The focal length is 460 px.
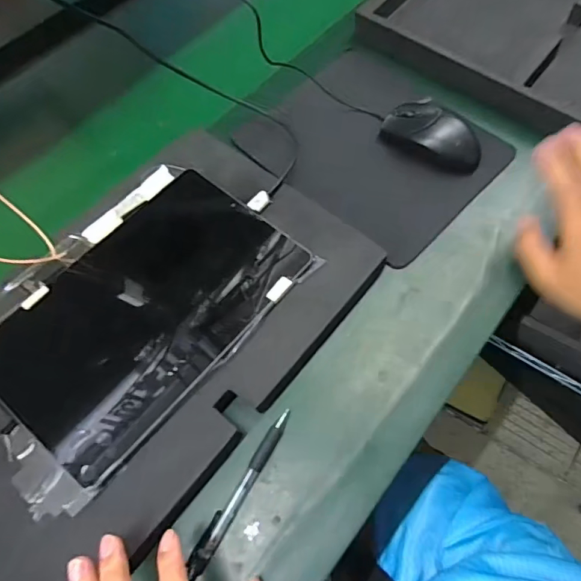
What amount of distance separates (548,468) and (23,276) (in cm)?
95.1

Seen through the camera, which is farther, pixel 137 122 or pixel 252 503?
pixel 137 122

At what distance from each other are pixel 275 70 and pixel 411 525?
1.853 feet

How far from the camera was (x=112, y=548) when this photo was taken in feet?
1.041

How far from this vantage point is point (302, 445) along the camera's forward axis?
1.251 feet

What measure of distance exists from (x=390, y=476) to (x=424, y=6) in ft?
1.895

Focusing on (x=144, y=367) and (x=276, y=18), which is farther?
(x=144, y=367)

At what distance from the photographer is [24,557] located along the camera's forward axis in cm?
34.6

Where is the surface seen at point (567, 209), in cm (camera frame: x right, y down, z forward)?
(23.3, -6.8, 35.5)

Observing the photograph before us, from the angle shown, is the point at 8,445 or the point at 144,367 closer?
the point at 8,445

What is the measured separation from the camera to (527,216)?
1.260 feet

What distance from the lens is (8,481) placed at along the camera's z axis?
374 mm

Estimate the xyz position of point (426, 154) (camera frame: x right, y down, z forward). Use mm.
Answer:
(153, -151, 494)

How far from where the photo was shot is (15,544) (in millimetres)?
352

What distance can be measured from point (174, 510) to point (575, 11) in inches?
27.17

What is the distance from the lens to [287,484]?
37.2 centimetres

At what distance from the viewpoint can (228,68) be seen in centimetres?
57.7

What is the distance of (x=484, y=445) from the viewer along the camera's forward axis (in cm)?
98.6

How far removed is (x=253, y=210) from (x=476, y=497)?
16.42 inches

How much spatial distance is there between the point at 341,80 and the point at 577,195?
1.021 ft

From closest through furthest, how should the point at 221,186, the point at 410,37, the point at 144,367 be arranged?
1. the point at 221,186
2. the point at 410,37
3. the point at 144,367

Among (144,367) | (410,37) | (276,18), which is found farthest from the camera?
(144,367)

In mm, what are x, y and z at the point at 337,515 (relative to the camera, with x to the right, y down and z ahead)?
(39, 176, 353)
